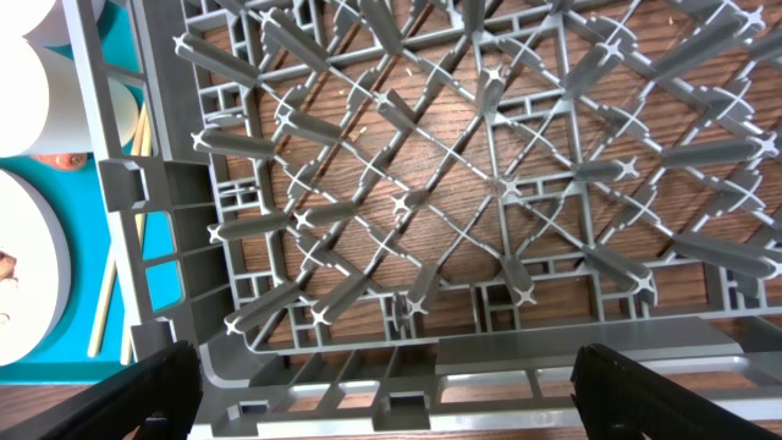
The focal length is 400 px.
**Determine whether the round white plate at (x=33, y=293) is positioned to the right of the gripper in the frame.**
No

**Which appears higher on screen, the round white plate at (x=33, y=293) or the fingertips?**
The round white plate at (x=33, y=293)

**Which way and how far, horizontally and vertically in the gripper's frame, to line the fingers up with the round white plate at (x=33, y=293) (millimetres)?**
321 mm to the left, 138 mm down

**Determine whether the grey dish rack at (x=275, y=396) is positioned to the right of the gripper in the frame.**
No

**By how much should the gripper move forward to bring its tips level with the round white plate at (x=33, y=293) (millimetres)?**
~220 mm

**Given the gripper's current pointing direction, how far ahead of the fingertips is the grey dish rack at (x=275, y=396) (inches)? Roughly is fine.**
~4 in

